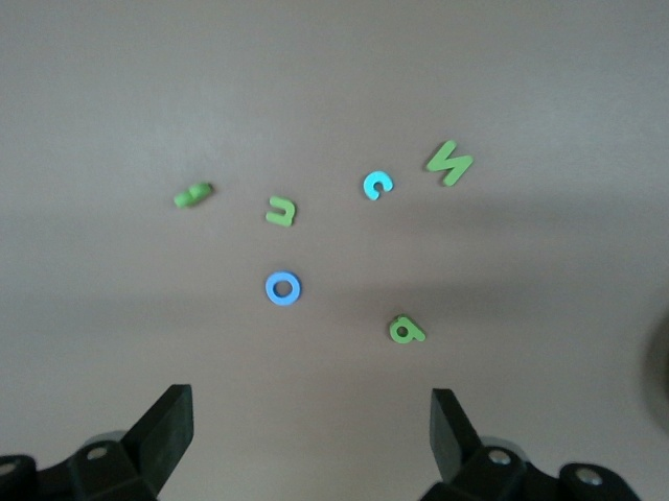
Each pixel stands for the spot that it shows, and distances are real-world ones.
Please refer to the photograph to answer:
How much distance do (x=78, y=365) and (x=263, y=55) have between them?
0.354 meters

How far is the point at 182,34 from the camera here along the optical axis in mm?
347

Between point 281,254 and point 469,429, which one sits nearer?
point 469,429

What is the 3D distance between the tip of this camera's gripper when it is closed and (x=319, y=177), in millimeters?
245

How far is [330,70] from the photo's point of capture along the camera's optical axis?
1.154 ft

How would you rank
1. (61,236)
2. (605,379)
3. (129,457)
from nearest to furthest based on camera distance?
(129,457), (61,236), (605,379)

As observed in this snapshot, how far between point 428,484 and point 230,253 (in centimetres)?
32.4

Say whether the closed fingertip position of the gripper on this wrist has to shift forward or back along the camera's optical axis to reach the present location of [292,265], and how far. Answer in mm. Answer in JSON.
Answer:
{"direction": "forward", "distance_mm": 222}

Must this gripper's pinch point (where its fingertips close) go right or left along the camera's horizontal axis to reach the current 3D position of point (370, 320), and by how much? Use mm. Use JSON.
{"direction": "right", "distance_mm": 42}

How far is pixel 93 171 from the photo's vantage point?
1.215 feet

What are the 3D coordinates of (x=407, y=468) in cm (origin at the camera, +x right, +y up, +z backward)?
(7.4, -22.8, -43.1)

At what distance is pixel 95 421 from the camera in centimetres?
42.2

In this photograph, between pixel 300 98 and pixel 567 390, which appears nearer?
pixel 300 98

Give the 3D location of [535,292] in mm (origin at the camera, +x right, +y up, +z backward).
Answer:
(192, -37, -390)

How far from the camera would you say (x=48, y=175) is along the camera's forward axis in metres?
0.371

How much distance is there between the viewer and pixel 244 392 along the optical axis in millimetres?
414

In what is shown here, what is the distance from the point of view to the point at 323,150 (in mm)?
365

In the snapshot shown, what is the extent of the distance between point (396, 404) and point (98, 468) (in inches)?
13.92

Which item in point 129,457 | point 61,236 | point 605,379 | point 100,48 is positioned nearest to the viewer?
point 129,457

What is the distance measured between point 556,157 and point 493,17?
5.25 inches

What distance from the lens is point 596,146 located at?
1.190 ft

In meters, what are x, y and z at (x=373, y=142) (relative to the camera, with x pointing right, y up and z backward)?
(0.032, 0.101, -0.363)

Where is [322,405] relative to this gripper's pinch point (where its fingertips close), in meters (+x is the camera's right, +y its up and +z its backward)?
(-0.005, -0.093, -0.252)

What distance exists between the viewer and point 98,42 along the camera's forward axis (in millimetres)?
348

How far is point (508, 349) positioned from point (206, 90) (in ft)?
1.234

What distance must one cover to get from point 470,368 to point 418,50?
305 mm

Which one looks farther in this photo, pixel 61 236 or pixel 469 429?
pixel 61 236
